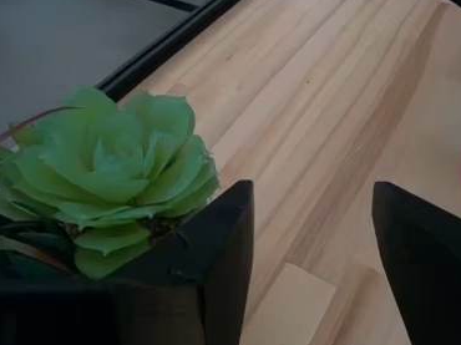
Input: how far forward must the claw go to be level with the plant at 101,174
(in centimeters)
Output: 5.8 centimeters
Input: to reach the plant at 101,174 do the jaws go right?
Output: no
